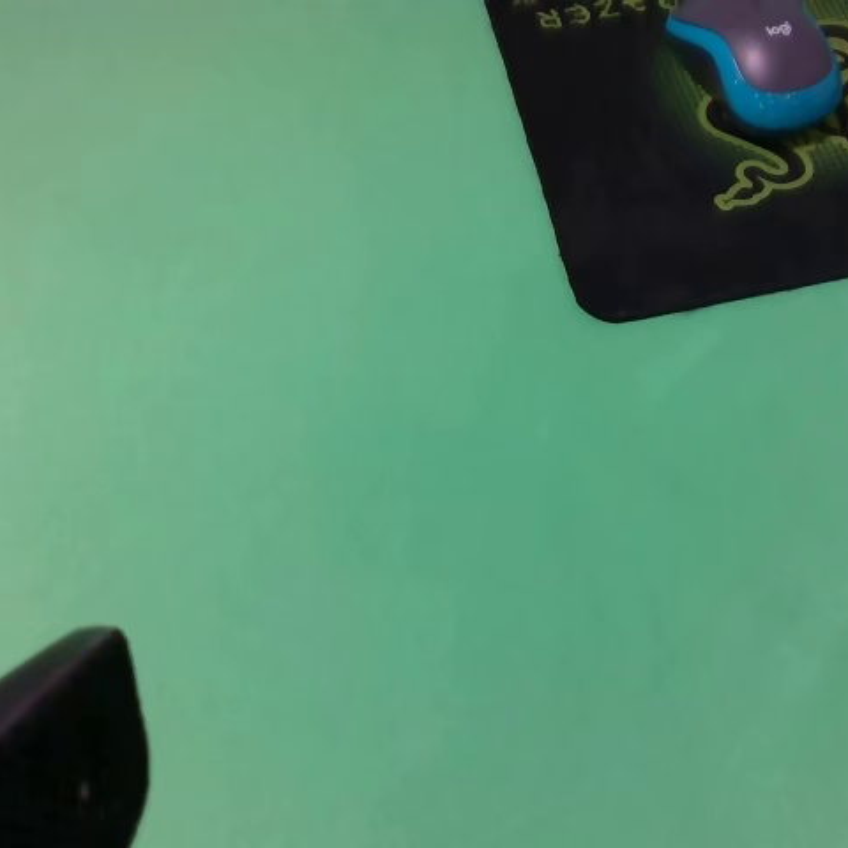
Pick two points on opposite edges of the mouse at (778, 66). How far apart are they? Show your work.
Real size ≈ 7.0 cm
Edge pixels: (689, 66), (838, 66)
Size in pixels = 838 - 689 = 149 px
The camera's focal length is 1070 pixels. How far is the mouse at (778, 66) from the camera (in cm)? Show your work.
Distance = focal length × real size / size in pixels = 1070 × 7.0 / 149 = 50.3 cm
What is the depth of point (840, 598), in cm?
37.9
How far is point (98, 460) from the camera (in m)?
0.409
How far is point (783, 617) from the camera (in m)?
0.375
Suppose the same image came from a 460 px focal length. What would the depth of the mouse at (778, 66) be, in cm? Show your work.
Distance = focal length × real size / size in pixels = 460 × 7.0 / 149 = 21.6 cm
